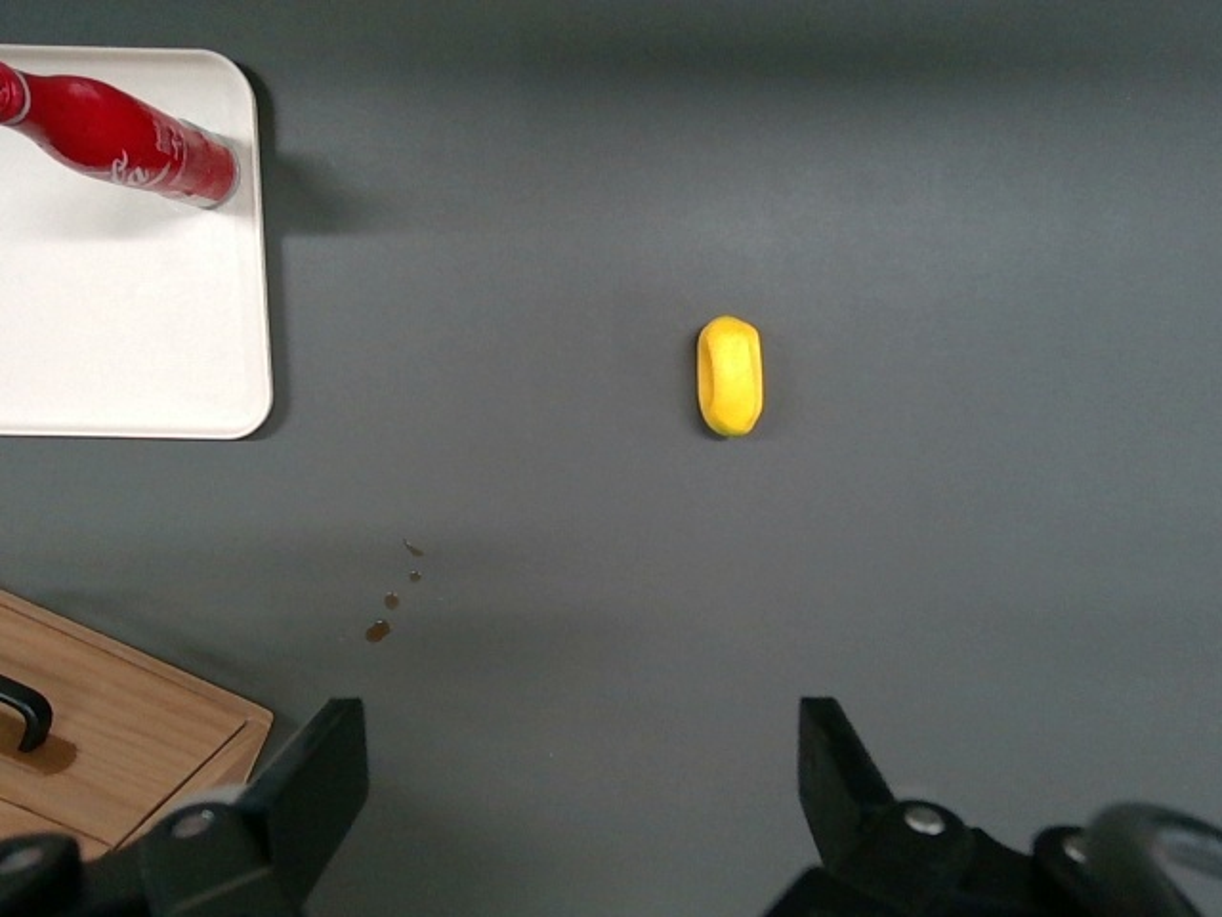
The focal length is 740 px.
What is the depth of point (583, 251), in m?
0.518
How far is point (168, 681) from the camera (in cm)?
55.1
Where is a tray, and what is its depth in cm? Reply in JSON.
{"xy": [134, 291], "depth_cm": 52.0}
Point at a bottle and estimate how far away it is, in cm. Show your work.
Position in the image: (90, 125)
Edge pixels: (93, 176), (131, 97)
Span in the image = √((131 − 93)² + (176 − 97)²) = 88 px
Real span ≈ 4.9 cm
Distance = focal length × real span ÷ span in the image = 740 × 4.9 ÷ 88 = 41.2 cm
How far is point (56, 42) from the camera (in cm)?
49.8
